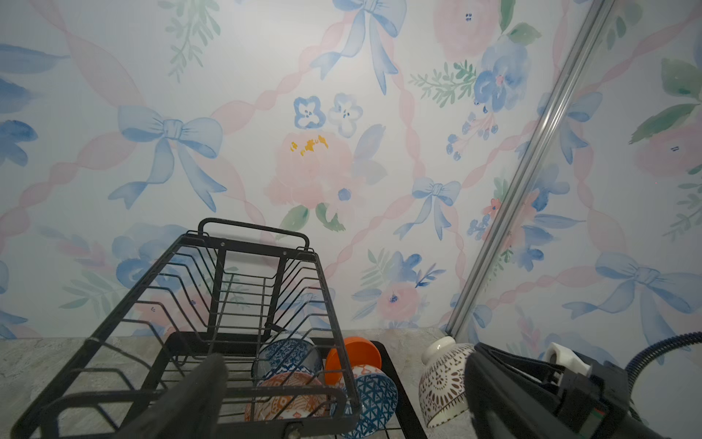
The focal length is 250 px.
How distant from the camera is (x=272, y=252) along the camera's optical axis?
0.404m

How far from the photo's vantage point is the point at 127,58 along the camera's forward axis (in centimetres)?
35.5

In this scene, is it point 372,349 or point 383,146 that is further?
point 383,146

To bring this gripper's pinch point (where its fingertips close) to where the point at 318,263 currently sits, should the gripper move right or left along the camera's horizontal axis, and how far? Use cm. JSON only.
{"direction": "left", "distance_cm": 4.2}

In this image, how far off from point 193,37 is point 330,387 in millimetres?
477

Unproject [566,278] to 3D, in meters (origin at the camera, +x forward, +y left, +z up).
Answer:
(0.566, -0.512, -0.113)

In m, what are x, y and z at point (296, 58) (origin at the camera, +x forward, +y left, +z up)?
(0.427, 0.085, 0.272)

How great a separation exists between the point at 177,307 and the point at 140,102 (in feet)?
1.164

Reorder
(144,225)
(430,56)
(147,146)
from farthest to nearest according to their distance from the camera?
(430,56) > (144,225) > (147,146)

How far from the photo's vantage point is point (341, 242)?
1.907 ft

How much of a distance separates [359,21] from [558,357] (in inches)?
21.76

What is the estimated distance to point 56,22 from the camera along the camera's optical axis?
320 mm

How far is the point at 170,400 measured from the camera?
0.069 m

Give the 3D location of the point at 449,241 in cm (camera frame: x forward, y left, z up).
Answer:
(69.2, -29.5, -4.3)

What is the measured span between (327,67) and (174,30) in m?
0.235

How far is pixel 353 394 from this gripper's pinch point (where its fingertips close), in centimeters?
13.5

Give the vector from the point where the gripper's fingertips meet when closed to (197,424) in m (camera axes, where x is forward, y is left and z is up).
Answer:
(-0.016, 0.046, -0.008)

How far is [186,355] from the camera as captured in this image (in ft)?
1.442

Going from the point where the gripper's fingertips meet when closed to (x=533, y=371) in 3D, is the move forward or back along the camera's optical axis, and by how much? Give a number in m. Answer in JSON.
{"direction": "forward", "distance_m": 0.153}

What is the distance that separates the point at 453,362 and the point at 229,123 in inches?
18.49

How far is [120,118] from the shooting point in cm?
37.4

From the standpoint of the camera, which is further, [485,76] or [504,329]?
[504,329]

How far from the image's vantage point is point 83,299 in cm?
43.8

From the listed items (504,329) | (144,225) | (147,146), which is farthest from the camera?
(504,329)

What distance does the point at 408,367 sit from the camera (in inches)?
23.50

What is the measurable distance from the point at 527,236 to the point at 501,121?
0.945 feet

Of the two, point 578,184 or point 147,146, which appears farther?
point 578,184
